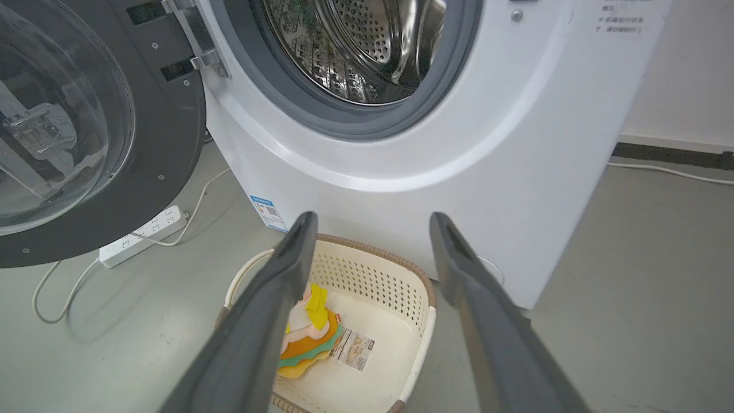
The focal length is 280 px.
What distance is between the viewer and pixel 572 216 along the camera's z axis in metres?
0.310

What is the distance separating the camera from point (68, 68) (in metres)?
0.315

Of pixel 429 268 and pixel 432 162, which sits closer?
pixel 432 162

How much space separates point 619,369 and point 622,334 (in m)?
0.061

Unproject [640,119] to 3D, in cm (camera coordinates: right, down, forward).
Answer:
(65.8, -19.9, 64.2)

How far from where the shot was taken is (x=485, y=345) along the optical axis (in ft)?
0.209

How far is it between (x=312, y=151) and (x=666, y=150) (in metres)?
0.843

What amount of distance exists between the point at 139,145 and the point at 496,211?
49.9 centimetres

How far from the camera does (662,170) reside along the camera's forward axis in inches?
25.82

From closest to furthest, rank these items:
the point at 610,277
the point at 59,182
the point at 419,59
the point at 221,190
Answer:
the point at 59,182 → the point at 610,277 → the point at 419,59 → the point at 221,190

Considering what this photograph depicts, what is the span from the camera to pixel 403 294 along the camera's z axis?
478 mm

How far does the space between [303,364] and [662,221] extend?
30.39 inches

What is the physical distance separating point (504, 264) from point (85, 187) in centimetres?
62.0

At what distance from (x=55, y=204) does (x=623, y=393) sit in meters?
0.859

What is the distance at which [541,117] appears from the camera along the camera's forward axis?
256mm

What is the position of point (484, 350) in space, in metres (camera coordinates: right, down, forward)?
(0.027, 0.034, 0.063)

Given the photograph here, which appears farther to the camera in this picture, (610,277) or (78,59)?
(610,277)

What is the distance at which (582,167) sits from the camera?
0.268 meters

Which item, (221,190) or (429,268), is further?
(221,190)

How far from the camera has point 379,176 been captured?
1.401 feet

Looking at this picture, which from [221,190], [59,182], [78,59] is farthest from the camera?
[221,190]

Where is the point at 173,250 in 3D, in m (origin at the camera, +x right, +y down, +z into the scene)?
(-0.533, 0.132, 0.772)

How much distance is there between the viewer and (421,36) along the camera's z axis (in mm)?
616
